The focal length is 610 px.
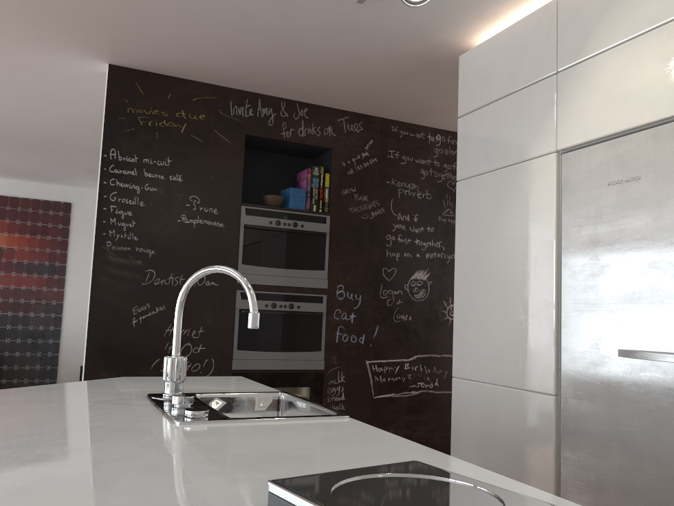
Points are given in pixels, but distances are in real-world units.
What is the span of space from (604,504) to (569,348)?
1.71 feet

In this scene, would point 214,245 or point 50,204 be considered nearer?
point 214,245

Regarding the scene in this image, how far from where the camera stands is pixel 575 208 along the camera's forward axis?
7.32ft

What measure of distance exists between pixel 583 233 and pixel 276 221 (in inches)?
78.1

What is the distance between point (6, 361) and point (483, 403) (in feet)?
18.9

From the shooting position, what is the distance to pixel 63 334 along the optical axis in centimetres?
681

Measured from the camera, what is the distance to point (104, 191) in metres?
3.32

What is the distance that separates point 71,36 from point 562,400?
9.26 ft

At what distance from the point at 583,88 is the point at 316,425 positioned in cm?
158

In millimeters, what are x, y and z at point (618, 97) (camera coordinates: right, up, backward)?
(960, 530, -2086)

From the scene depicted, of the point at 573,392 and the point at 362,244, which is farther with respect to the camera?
the point at 362,244

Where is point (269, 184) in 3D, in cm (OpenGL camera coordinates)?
(-45, 46, -408)

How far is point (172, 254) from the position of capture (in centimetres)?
345

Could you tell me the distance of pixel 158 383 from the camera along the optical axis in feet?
7.06

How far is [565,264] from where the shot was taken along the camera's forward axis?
2.25 m

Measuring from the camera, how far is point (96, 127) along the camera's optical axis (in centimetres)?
459

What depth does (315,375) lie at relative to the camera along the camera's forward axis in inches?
148

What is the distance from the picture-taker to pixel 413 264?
4.13 meters

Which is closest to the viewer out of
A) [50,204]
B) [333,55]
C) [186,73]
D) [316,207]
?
[333,55]

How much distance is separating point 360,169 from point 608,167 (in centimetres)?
207

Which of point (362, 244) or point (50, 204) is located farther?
point (50, 204)

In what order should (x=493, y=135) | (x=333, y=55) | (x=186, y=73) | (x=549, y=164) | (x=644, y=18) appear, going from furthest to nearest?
(x=186, y=73)
(x=333, y=55)
(x=493, y=135)
(x=549, y=164)
(x=644, y=18)

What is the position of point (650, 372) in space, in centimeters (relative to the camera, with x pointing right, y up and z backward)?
(98, -37, -191)
